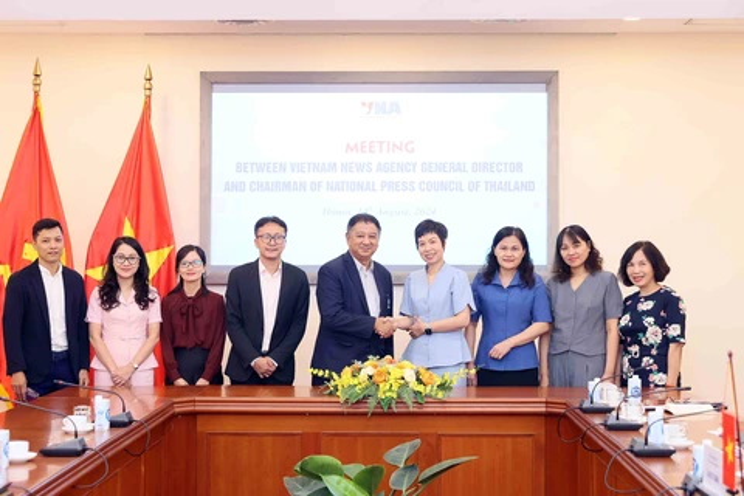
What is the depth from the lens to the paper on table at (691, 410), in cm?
342.2
